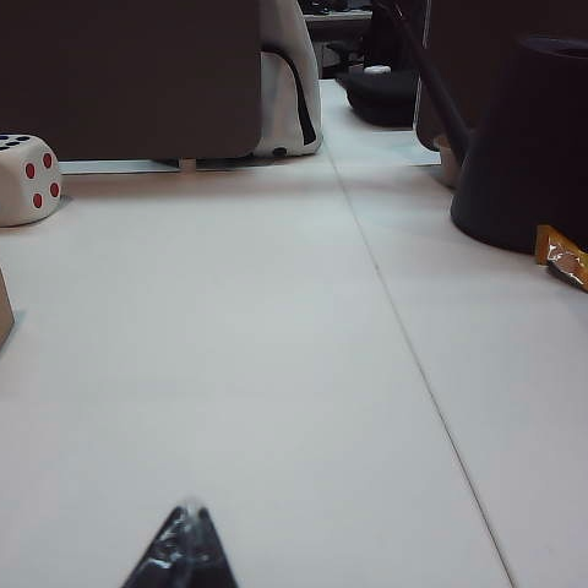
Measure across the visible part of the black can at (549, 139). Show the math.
Actual size ~ 18.9 cm
Endpoints: (521, 253), (574, 40)
Size in the image = sqrt((574 - 521)**2 + (253 - 40)**2) = 219 px
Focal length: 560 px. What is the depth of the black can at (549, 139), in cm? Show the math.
Distance from the camera = focal length * actual size / size in the image = 560 * 18.9 / 219 = 48.3 cm
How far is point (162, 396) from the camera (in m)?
0.352
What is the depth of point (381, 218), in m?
0.594
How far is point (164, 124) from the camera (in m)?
0.722
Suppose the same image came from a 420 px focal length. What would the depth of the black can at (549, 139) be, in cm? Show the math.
Distance from the camera = focal length * actual size / size in the image = 420 * 18.9 / 219 = 36.2 cm
